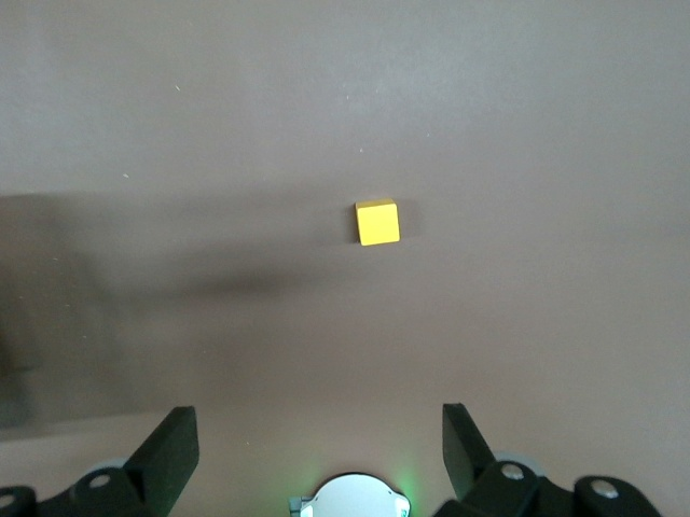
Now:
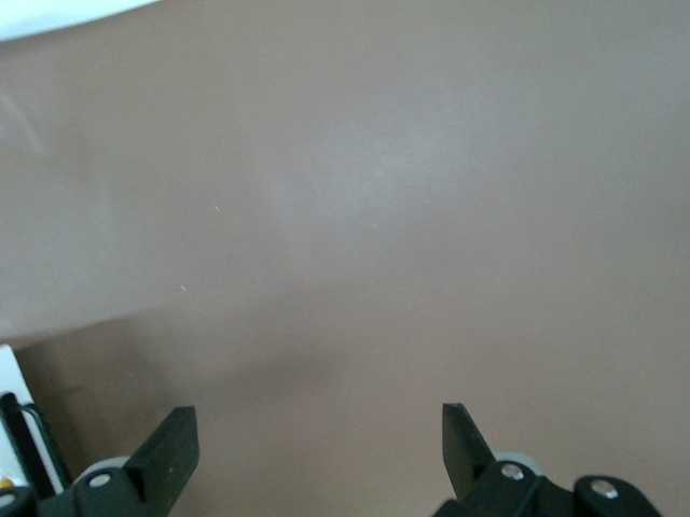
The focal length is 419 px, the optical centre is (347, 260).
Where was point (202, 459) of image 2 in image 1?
[128, 361]
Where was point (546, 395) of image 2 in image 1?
[498, 369]
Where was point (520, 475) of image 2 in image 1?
on the gripper
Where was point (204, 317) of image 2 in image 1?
[147, 214]
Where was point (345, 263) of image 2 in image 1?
[318, 186]
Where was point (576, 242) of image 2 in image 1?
[579, 220]
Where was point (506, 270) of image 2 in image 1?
[495, 234]
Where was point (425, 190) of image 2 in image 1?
[429, 121]
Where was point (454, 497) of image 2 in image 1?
on the gripper
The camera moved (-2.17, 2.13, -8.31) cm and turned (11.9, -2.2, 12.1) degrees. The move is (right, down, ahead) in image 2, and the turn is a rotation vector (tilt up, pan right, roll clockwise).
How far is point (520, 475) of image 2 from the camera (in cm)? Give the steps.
In image 1: it moves with the camera, so can't triangulate
Estimated depth ≈ 10.1 cm
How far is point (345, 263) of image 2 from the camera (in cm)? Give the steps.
In image 1: (318, 186)
Lens distortion: small
With the camera's turn undone = (318, 186) rotated by (-11.9, 2.2, -12.1) degrees = (329, 279)
Parallax in x = 329 - 345 = -16 px
Pixels from centre = 329 - 347 = -18 px
Depth = (focal length × move right - pixels from centre × move ahead) / parallax = (419 × (-2.17) - (-18) × (-8.31)) / (-16) = (-909.23 - 149.58) / (-16) = -1058.81 / (-16) = 66.2 cm
